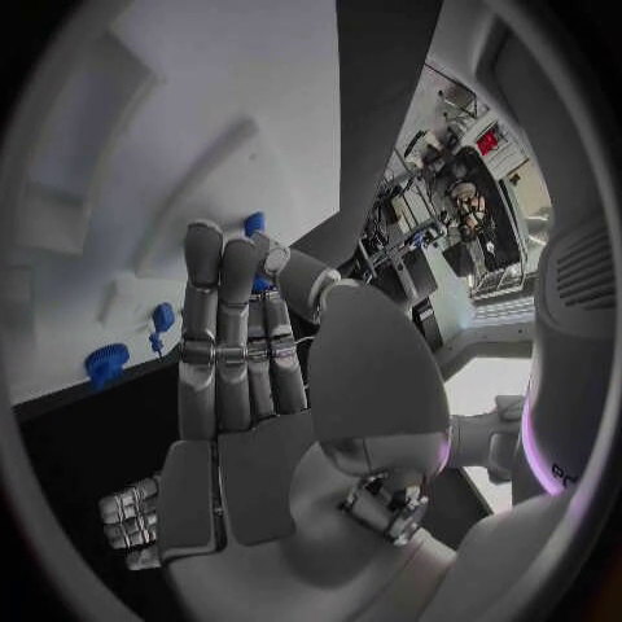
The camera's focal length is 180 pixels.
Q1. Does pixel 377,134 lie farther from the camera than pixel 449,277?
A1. No.

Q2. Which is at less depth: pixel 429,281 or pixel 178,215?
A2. Pixel 178,215.

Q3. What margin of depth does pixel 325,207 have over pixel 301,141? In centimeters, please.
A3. 10.0 cm.

